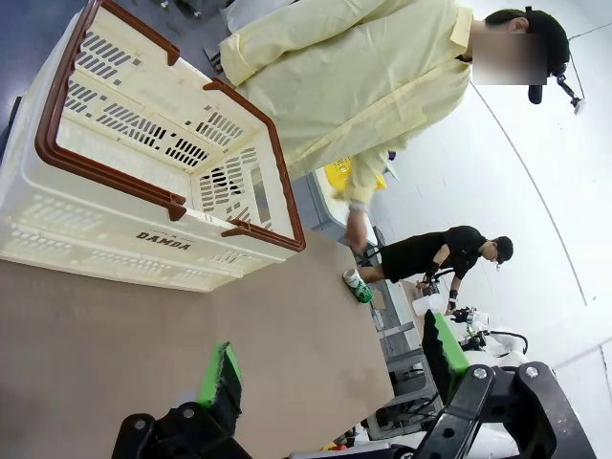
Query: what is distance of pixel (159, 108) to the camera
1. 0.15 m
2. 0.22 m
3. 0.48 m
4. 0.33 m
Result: 3. 0.48 m
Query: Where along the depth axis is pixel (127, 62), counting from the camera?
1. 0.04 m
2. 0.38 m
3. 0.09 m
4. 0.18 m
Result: 2. 0.38 m
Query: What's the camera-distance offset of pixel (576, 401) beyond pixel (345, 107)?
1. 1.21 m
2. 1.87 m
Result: 2. 1.87 m
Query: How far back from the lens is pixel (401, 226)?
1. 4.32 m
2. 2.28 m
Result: 1. 4.32 m
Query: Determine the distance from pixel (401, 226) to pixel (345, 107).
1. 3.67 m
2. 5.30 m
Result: 1. 3.67 m
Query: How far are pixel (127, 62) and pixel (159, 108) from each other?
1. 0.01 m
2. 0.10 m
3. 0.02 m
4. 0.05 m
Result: 2. 0.10 m
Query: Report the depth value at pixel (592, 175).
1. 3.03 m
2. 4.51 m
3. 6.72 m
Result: 1. 3.03 m
